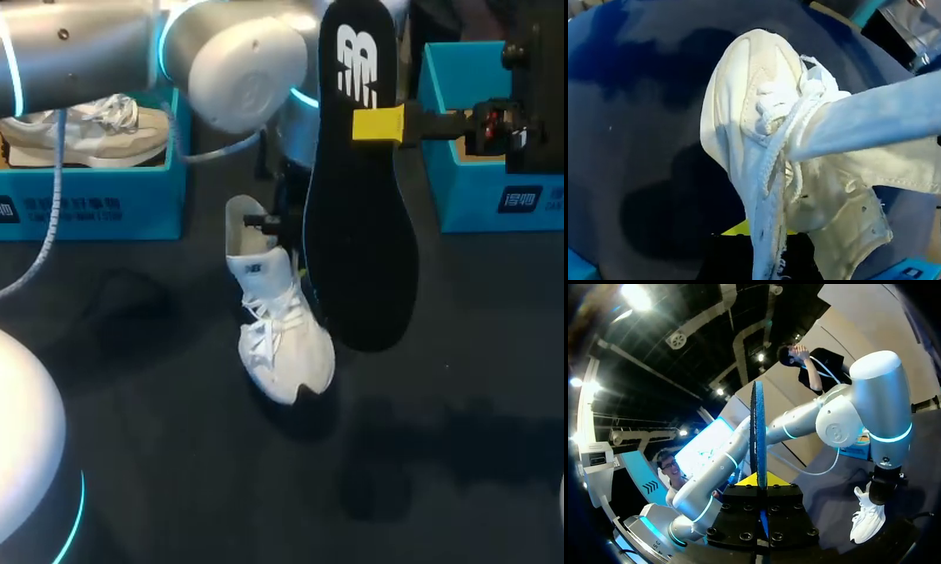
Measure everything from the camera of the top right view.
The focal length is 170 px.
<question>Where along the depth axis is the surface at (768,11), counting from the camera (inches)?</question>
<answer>It's about 11.2 in away.</answer>
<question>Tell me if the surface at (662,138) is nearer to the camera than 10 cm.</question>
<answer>No</answer>
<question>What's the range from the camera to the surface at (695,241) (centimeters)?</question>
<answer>17.9 cm.</answer>
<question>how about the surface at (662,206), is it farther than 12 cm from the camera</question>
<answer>Yes</answer>
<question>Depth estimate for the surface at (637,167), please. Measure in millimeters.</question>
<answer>Roughly 184 mm.</answer>
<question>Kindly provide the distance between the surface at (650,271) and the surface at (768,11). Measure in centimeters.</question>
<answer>They're about 51.9 cm apart.</answer>
